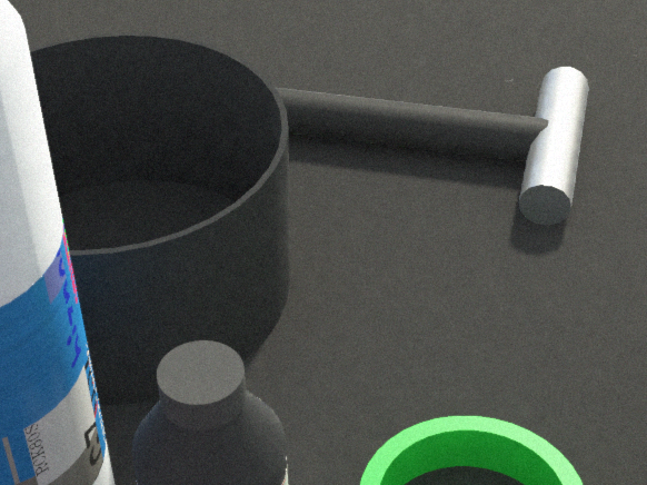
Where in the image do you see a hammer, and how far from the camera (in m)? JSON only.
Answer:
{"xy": [467, 134], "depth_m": 0.716}

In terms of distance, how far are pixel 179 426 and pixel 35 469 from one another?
0.225 ft

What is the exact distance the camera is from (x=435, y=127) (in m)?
0.719

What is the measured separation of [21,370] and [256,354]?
0.623 ft

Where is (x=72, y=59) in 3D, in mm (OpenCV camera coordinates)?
(-128, -93, 661)

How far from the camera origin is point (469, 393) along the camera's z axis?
0.599m

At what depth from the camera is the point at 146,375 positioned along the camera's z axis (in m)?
0.586

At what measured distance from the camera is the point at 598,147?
0.737 metres

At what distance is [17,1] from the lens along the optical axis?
34.26 inches

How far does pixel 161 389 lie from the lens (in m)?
0.436

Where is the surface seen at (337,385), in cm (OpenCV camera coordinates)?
(0.6, 6.6, 60.4)

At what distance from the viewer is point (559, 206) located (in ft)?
2.223

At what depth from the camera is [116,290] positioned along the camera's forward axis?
21.56 inches
